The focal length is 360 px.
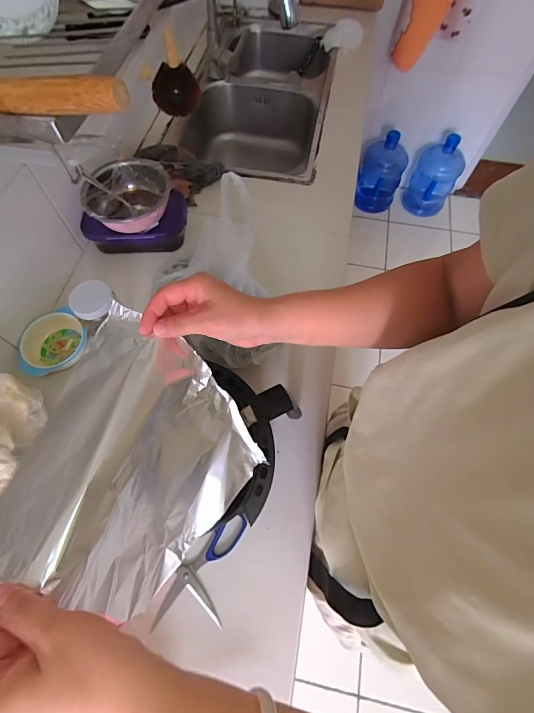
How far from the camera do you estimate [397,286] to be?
1.187 feet

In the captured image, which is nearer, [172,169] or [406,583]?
[406,583]

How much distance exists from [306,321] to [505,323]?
0.174 m

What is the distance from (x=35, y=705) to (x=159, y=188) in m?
0.723

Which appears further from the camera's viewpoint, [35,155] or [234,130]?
[234,130]

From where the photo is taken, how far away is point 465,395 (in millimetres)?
246

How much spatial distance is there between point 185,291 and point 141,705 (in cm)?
29.0

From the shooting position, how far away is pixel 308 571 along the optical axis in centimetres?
55.5

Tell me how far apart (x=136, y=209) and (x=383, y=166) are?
50.14 inches

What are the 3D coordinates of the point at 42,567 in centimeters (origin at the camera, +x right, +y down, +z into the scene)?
(-15.3, 14.1, 25.0)

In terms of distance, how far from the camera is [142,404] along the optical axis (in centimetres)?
32.3

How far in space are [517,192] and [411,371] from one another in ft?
0.495

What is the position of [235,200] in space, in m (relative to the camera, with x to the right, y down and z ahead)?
(-0.056, -0.271, 0.602)

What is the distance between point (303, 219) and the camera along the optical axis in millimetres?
1493

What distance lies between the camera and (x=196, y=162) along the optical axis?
79.1 cm

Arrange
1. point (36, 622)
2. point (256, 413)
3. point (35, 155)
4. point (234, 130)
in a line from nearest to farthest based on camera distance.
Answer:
point (36, 622) → point (35, 155) → point (256, 413) → point (234, 130)

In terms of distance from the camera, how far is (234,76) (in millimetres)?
980

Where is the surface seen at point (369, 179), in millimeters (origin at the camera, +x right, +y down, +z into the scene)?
(461, -817, 1617)

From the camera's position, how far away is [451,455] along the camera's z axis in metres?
0.256

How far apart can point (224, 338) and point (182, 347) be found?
0.052 meters

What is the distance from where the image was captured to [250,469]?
47.0cm

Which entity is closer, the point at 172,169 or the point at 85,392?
the point at 85,392

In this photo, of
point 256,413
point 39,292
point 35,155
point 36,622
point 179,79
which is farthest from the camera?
point 39,292
